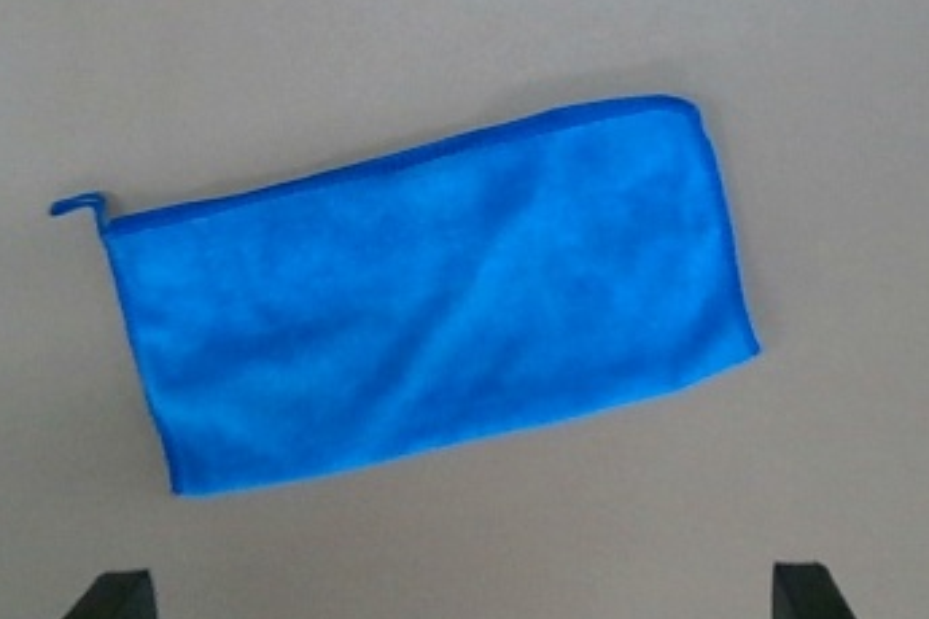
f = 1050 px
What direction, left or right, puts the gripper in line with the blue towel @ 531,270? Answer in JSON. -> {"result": "right"}
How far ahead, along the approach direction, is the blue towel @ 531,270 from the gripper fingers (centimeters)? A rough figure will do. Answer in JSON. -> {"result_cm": 34}
